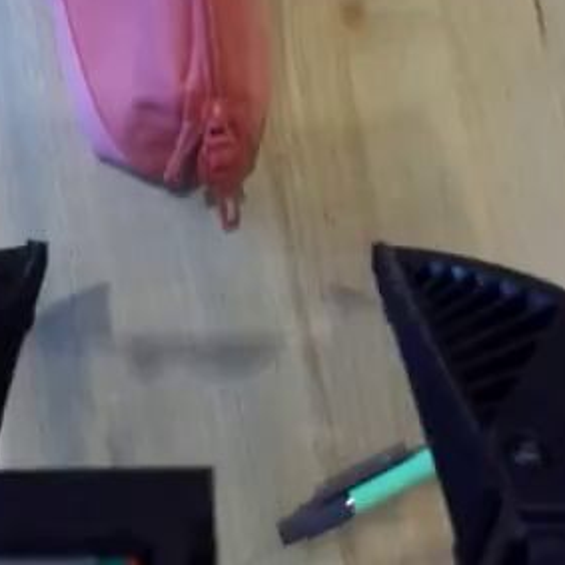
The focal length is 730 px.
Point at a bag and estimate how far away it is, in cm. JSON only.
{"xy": [144, 4], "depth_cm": 25.3}
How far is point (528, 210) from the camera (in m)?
0.326
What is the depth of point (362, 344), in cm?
31.9
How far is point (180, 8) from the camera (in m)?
0.246
